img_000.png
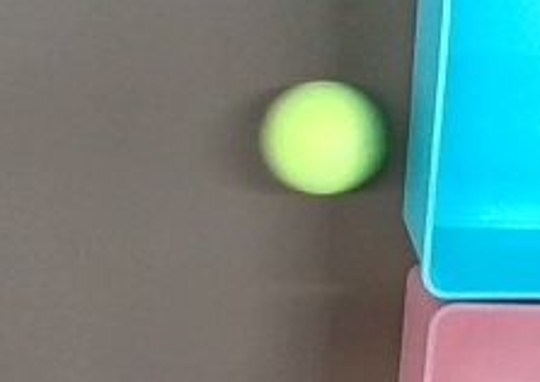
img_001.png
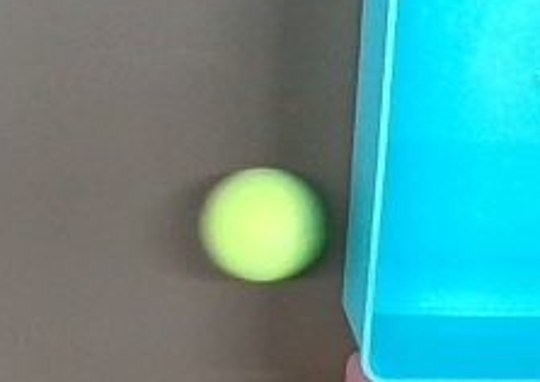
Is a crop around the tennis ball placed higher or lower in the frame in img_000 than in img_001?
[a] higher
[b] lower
[a] higher
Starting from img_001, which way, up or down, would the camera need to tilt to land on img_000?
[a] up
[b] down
[b] down
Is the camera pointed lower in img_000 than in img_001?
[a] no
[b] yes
[b] yes
